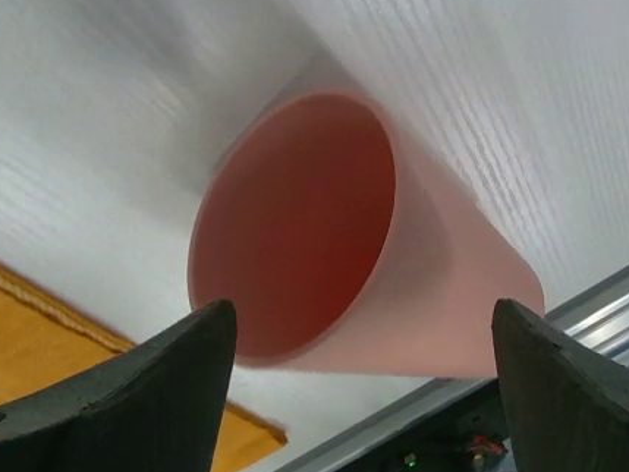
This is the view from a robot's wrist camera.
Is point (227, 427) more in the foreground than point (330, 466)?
Yes
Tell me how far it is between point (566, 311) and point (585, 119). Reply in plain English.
The distance is about 15.2 cm.
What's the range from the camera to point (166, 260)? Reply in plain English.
The depth is 23.0 cm.
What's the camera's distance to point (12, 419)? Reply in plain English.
7.8 cm.
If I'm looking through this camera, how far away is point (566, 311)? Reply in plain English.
Maybe 34.3 cm.
